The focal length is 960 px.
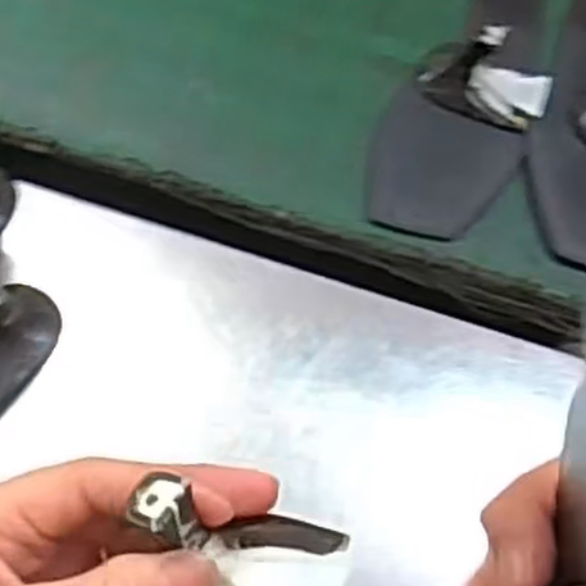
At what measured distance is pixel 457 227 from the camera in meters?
0.52

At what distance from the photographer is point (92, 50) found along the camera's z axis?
568 millimetres

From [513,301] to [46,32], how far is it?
31.7cm

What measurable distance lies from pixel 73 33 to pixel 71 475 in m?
0.37

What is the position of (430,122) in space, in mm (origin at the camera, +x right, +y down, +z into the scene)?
(78, -97, 549)

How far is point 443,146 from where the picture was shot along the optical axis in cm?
54.1

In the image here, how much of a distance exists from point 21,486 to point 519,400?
262 millimetres

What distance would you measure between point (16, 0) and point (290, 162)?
0.20 m

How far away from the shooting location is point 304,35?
1.883 ft

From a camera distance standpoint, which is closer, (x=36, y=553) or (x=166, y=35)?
(x=36, y=553)

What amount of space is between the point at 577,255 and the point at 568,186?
0.04 m

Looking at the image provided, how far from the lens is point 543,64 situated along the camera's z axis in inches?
22.04

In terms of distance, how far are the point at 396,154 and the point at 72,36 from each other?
207mm

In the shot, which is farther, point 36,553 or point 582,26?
point 582,26

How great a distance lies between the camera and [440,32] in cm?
57.5

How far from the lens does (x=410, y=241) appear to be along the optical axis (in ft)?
1.71

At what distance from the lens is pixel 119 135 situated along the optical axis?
0.54 m

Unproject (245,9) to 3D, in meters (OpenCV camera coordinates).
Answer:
(-0.029, -0.170, 0.580)

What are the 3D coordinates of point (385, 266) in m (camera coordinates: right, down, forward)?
(0.049, -0.014, 0.512)

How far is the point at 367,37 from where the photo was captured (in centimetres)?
57.5
